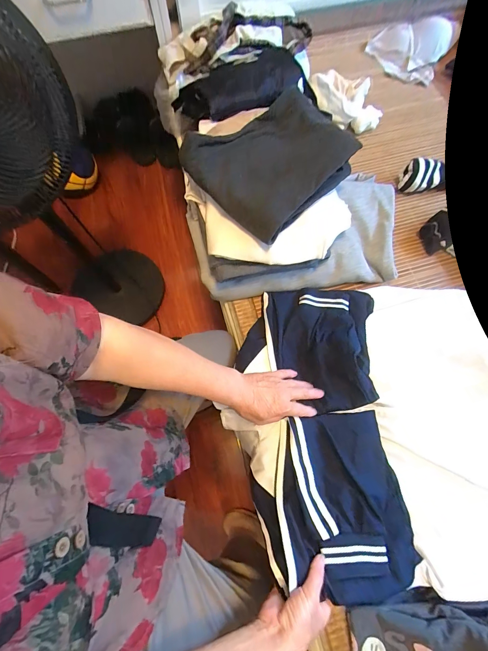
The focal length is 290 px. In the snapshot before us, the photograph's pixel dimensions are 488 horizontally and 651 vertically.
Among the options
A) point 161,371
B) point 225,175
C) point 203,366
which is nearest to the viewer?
point 161,371

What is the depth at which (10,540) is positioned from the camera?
18.6 centimetres

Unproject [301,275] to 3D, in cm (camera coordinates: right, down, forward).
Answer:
(11.7, -10.1, 58.4)

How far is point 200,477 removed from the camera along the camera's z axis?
3.009ft

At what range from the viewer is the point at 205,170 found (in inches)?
18.45

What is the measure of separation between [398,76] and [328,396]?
3.087 ft

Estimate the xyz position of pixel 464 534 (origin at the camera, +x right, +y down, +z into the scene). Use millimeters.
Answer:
(346, 327, 454)

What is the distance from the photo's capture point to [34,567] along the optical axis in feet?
0.647

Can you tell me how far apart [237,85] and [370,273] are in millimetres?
501

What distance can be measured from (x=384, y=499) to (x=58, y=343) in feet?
1.666

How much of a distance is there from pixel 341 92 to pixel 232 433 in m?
1.011

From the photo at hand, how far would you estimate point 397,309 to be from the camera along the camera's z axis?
0.589m

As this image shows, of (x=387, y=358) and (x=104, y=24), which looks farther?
(x=104, y=24)

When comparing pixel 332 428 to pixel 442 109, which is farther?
pixel 442 109

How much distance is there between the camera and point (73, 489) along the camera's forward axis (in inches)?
9.64

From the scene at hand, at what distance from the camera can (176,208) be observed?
127.3cm

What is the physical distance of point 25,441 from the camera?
0.716 ft

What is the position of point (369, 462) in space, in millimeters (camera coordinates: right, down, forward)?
(208, 227, 480)

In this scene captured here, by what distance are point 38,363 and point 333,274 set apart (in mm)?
516

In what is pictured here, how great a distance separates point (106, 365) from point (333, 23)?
1062 millimetres

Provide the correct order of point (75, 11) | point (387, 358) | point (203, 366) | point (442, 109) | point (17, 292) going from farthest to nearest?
point (442, 109)
point (75, 11)
point (387, 358)
point (203, 366)
point (17, 292)

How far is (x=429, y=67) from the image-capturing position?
814 mm
